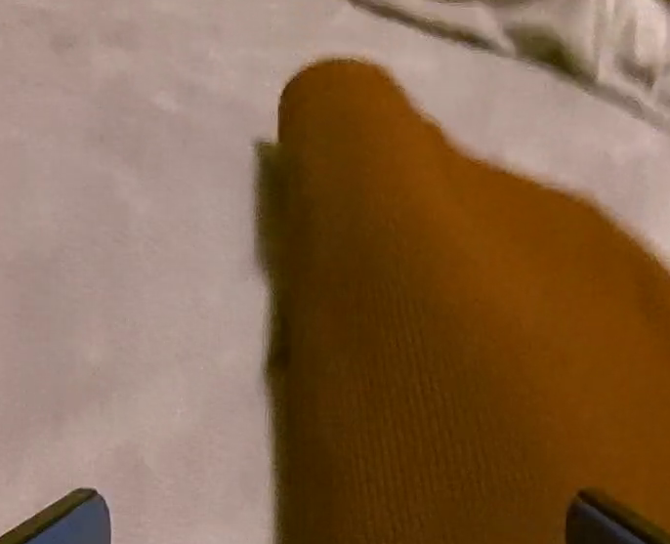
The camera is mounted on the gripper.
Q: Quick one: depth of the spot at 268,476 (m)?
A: That's 0.210 metres.
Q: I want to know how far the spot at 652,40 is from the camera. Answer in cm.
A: The depth is 60.9 centimetres.
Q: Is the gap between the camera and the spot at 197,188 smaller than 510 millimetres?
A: yes
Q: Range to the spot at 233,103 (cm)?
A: 33.1 centimetres or so.
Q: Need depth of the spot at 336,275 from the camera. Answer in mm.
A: Somewhere near 226 millimetres.
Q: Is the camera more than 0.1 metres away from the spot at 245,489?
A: yes
